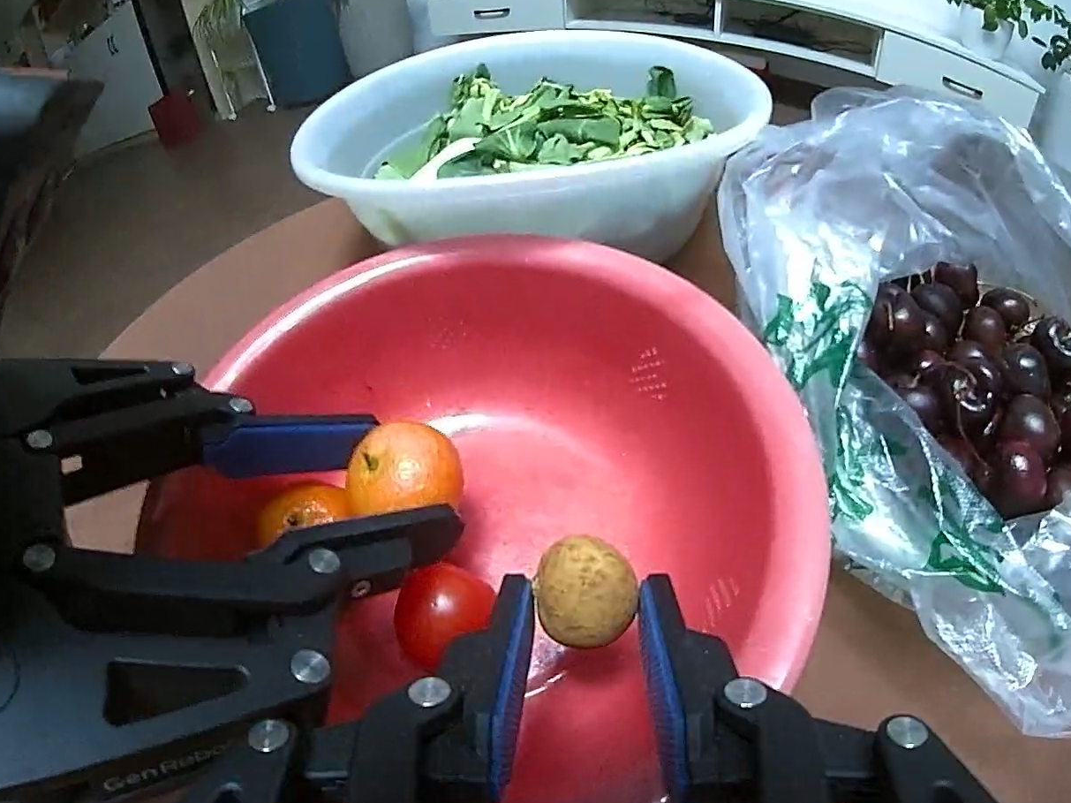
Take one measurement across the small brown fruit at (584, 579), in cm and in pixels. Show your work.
True span ~ 2.6 cm
Opposite edges: (579, 535), (593, 648)
Apparent span = sqrt((593 - 579)**2 + (648 - 535)**2) = 114 px
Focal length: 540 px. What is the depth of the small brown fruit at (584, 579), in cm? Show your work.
Distance = focal length * true span / apparent span = 540 * 2.6 / 114 = 12.3 cm
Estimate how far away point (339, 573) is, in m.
0.101
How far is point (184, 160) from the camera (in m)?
1.709
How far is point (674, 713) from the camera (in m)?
0.077
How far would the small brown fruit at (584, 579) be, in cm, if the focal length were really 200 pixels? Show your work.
Distance = focal length * true span / apparent span = 200 * 2.6 / 114 = 4.6 cm
